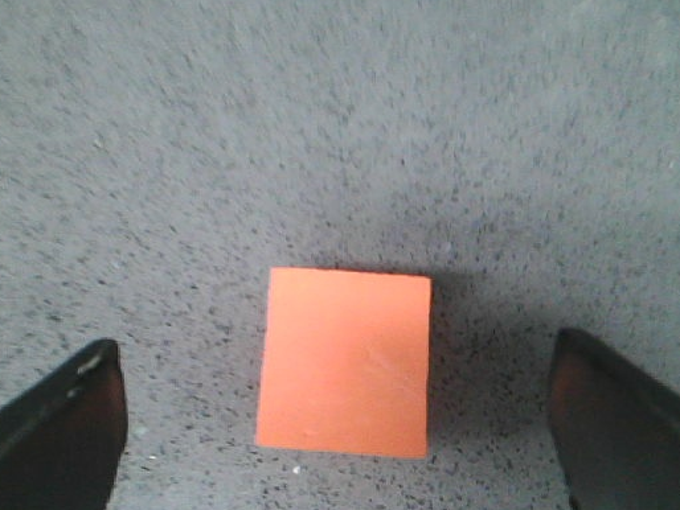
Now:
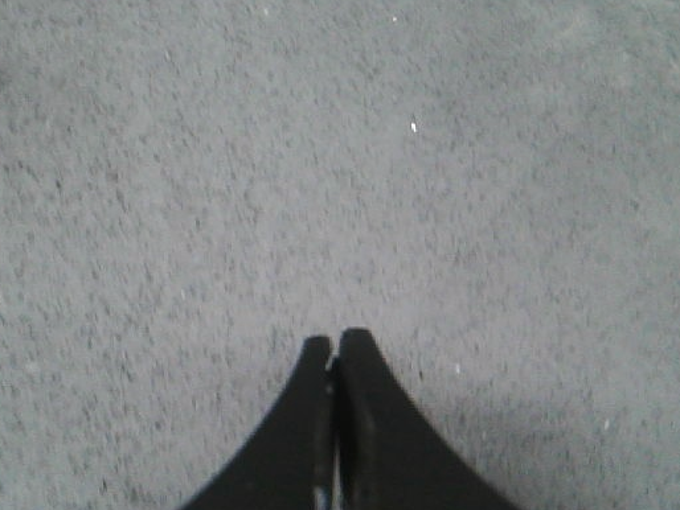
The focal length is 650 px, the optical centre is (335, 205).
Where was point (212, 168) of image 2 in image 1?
[169, 286]
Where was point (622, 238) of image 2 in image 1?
[677, 277]
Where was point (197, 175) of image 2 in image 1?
[153, 298]
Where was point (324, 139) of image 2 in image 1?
[297, 218]
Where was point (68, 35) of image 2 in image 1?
out of view
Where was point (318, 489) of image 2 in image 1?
on the gripper
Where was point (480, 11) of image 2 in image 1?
out of view
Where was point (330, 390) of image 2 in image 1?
on the gripper
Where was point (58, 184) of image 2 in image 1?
out of view
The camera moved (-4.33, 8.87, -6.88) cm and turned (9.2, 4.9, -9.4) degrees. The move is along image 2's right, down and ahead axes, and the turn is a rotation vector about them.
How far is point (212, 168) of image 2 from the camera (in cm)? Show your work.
Same point in image 1: (169, 286)
Lens distortion: small
Without the rotation = (169, 286) rotated by (-9.2, -4.9, 9.4) degrees = (82, 363)
Shift in y = 363 − 168 = 195 px
Pixels from centre = 363 − 205 = 158 px
Depth = (focal length × move down − pixels from centre × move ahead) ÷ shift = (650 × 8.87 − 158 × (-6.88)) ÷ 195 = (5765.5 − (-1087.04)) ÷ 195 = 6852.54 ÷ 195 = 35.1 cm
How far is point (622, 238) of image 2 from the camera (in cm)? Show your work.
Same point in image 1: (677, 277)
Lens distortion: small
Without the rotation = (677, 277) rotated by (-9.2, -4.9, 9.4) degrees = (596, 431)
Shift in y = 431 − 238 = 193 px
Pixels from centre = 431 − 205 = 226 px
Depth = (focal length × move down − pixels from centre × move ahead) ÷ shift = (650 × 8.87 − 226 × (-6.88)) ÷ 193 = (5765.5 − (-1554.88)) ÷ 193 = 7320.38 ÷ 193 = 37.9 cm
